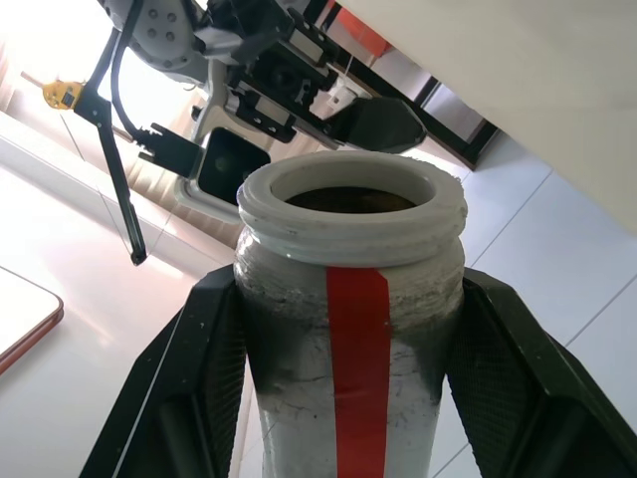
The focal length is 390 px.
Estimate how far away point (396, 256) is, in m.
0.065
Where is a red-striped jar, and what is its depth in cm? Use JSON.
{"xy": [350, 368], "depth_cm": 7.1}
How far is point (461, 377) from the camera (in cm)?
8.3
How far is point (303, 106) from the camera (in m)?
0.213
